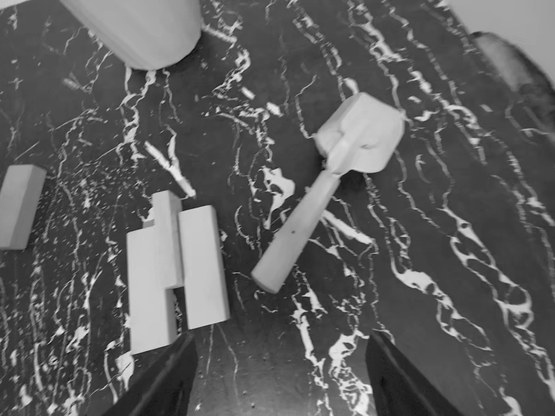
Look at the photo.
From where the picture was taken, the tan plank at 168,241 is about 19.3 centimeters away.
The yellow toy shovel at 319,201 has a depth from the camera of 18.7 centimeters.
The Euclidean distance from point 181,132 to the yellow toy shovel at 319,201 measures 16.3 centimeters.
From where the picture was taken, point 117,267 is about 21.5 centimeters away.
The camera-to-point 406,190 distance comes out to 21.2 centimeters.
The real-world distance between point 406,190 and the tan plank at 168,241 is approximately 21.3 centimeters.
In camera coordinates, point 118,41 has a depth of 22.8 centimeters.
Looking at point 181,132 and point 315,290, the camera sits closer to point 315,290.
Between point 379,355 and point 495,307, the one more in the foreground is point 379,355.
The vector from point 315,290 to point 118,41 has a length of 28.4 centimeters.
